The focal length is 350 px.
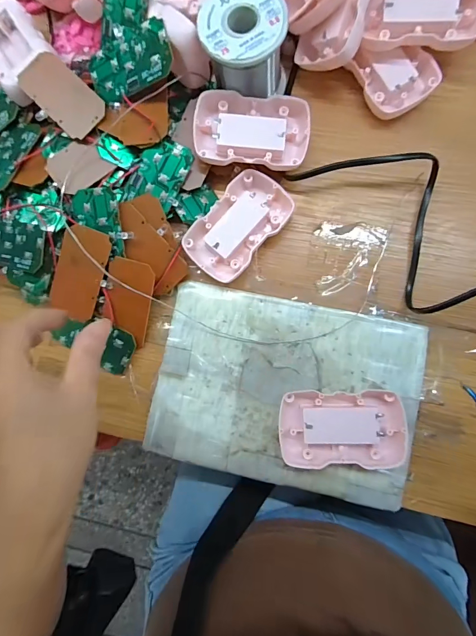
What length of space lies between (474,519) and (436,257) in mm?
201

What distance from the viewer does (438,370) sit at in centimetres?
27.4

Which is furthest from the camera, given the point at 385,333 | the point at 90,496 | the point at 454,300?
the point at 90,496

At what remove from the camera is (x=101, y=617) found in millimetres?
252

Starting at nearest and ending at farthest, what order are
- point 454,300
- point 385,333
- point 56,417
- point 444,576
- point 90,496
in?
1. point 56,417
2. point 454,300
3. point 385,333
4. point 444,576
5. point 90,496

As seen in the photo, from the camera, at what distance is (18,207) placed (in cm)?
28.5

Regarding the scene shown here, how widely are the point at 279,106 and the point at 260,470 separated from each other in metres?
0.284

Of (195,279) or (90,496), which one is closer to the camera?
(195,279)

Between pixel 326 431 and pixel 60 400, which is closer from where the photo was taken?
pixel 60 400

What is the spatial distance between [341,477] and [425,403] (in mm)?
86

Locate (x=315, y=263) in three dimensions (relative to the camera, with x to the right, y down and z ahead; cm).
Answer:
(6.3, -4.4, 28.7)

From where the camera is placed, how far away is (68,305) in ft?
0.942

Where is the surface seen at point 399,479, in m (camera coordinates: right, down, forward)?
(0.121, 0.121, 0.263)

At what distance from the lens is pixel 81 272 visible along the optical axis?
0.915ft

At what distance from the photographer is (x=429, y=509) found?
0.263 meters

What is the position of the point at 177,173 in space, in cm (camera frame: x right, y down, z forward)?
(-4.8, -11.6, 28.0)

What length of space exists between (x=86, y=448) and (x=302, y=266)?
201 millimetres

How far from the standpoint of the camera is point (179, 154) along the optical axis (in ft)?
0.913

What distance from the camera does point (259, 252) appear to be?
11.52 inches

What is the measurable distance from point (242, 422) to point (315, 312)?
0.105 meters

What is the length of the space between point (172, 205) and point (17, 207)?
0.126 meters

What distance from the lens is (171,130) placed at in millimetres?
289

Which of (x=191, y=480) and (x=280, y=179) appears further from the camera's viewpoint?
(x=191, y=480)
